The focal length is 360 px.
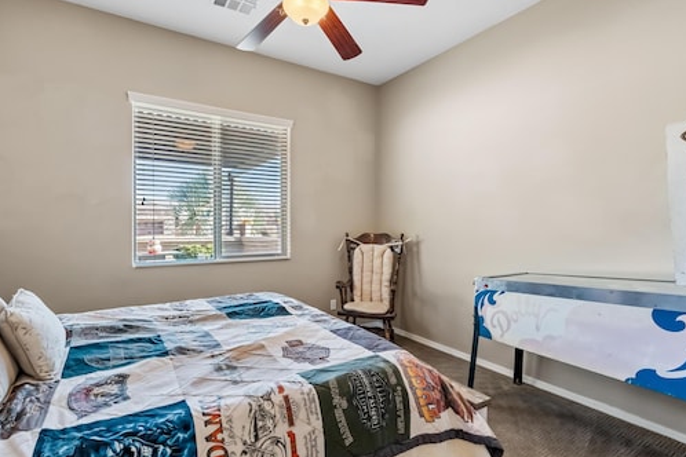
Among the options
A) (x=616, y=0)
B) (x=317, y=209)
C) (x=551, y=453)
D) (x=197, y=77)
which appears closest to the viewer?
(x=551, y=453)

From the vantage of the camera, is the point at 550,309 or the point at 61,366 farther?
the point at 550,309

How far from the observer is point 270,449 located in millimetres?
1071

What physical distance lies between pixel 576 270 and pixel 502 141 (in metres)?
1.16

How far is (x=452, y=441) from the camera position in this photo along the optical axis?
1.38 m

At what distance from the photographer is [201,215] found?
326 cm

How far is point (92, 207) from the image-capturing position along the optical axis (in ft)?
8.83

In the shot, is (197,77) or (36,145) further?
(197,77)

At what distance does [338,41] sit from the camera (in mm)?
2224

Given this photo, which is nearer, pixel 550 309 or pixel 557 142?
pixel 550 309

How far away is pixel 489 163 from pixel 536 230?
2.29 ft

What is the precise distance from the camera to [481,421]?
1.51 meters

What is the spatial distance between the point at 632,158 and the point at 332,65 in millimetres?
2692

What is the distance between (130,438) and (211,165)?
2726 mm

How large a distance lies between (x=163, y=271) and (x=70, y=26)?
2037 millimetres

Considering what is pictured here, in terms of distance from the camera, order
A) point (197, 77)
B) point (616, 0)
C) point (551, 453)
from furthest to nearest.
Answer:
1. point (197, 77)
2. point (616, 0)
3. point (551, 453)

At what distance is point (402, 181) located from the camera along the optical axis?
399 cm

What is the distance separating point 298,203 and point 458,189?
1585 mm

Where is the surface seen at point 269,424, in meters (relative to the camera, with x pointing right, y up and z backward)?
(-0.23, -0.61, -1.10)

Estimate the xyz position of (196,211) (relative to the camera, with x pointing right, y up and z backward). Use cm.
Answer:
(-137, 16, -323)

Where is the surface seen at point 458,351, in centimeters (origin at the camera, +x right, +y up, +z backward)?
(106, -115, -342)

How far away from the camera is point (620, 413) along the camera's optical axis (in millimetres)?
2419

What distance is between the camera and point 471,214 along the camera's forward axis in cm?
333
